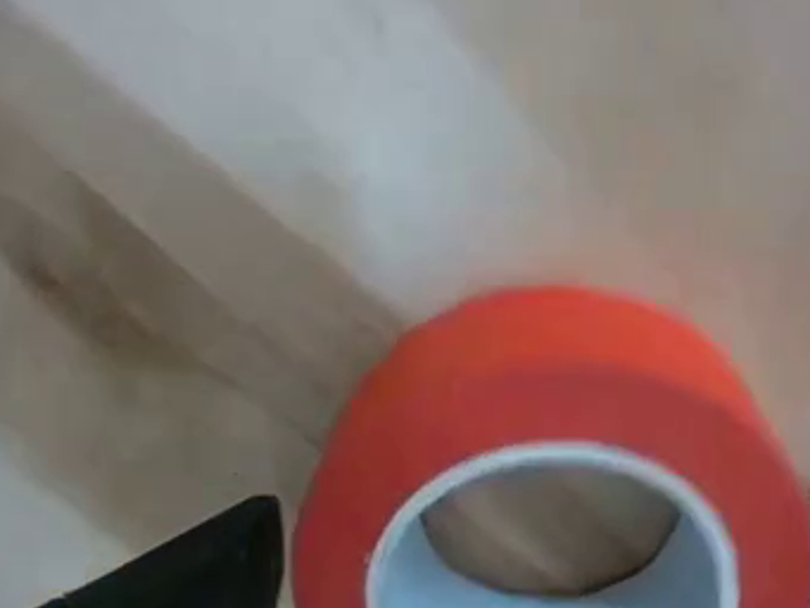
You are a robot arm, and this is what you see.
Looking down the gripper's axis, how far ahead of the tips is the red tape roll at [547, 533], in centimetres? Tell me briefly. About 0.8 cm along the axis.
Quick one: lateral offset from the jaws to the red tape roll at [547, 533], in centimetres? Tell me briefly. Close to 0.3 cm left.
